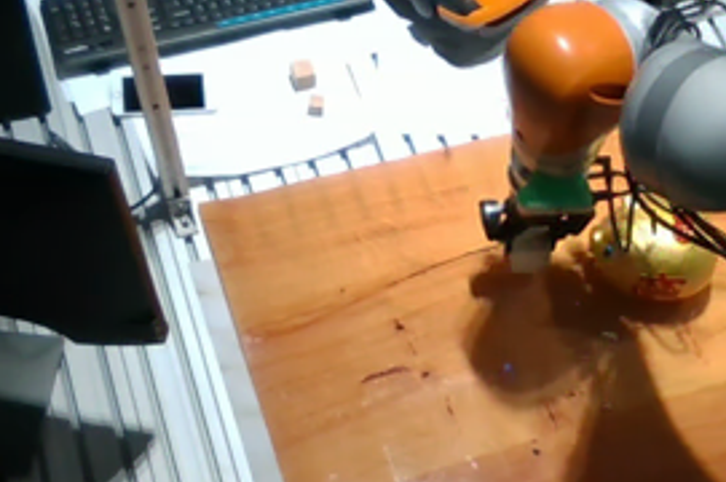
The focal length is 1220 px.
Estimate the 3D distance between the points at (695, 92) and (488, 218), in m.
0.483
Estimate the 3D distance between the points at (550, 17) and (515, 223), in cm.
36.6
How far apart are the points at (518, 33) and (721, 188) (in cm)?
27.0
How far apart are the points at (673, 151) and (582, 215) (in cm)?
45.7
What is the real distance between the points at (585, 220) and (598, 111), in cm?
31.8
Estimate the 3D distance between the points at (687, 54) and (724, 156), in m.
0.104
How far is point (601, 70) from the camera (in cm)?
111.6
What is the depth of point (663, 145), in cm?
100.0
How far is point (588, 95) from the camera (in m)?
1.122
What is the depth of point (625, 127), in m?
1.033
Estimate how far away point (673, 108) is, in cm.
98.9
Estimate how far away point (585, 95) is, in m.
1.121
